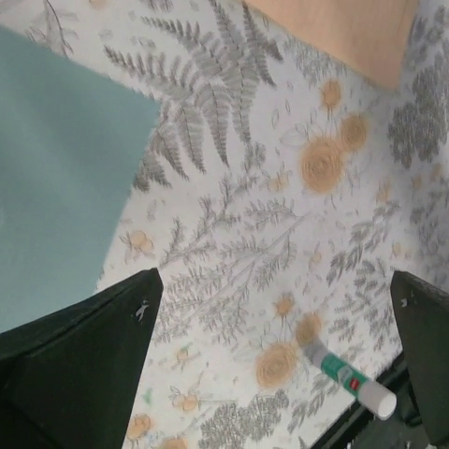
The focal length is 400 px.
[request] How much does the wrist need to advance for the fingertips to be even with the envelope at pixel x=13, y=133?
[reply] approximately 0.091 m
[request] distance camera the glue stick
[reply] approximately 0.308 m
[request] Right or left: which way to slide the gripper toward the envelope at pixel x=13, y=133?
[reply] left
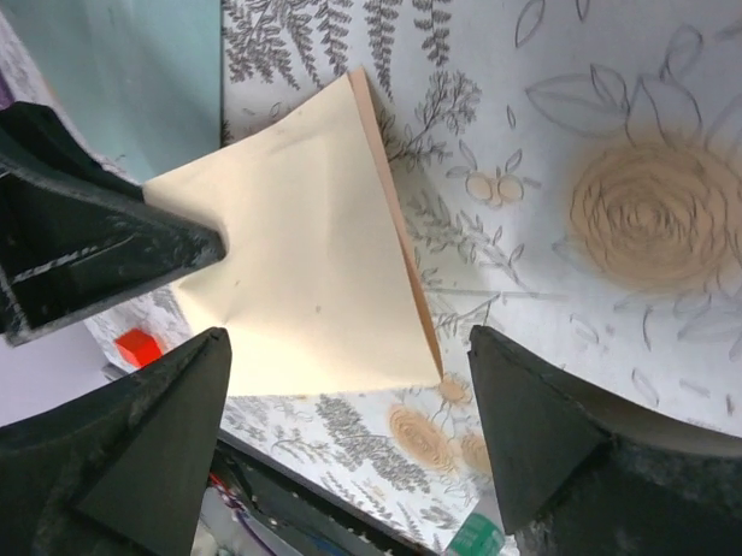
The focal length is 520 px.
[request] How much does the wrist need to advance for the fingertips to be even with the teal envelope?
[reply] approximately 0.171 m
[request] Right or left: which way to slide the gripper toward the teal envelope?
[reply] left
